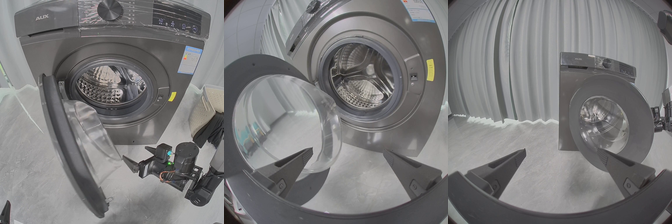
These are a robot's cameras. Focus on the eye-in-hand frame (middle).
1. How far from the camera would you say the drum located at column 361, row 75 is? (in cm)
48.7
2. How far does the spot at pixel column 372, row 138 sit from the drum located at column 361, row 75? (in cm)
41.5
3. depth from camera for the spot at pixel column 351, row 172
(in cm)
40.2
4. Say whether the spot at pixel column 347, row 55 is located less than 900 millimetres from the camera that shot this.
yes
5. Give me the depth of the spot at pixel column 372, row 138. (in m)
0.353
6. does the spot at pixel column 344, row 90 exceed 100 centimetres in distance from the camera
no
